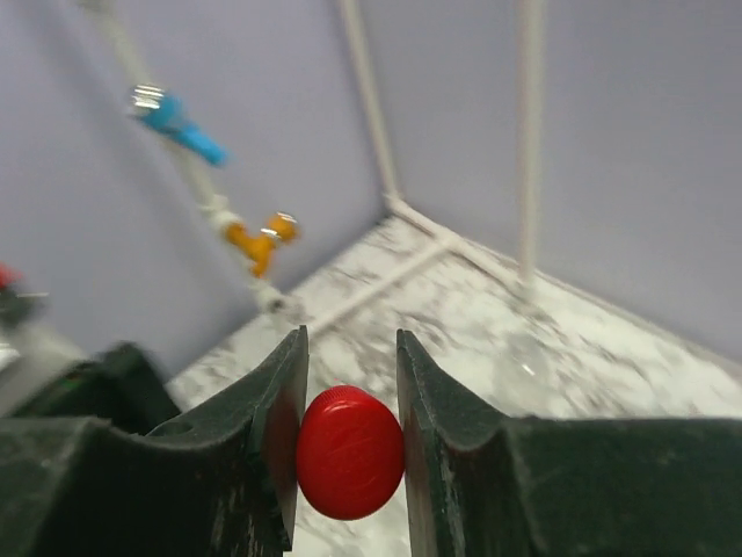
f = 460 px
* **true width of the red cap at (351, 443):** 2.7 centimeters
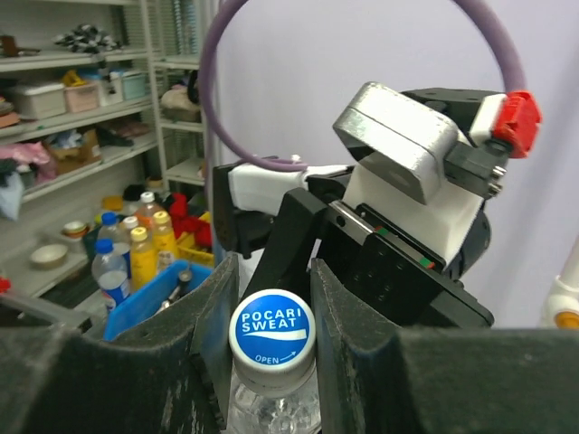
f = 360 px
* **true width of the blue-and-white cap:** 2.7 centimeters
